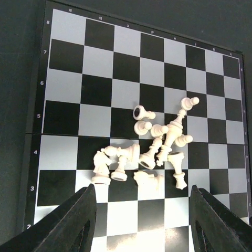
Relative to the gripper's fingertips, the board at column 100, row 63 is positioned 4.8 centimeters to the left, 3.8 centimeters up and 15.4 centimeters forward.
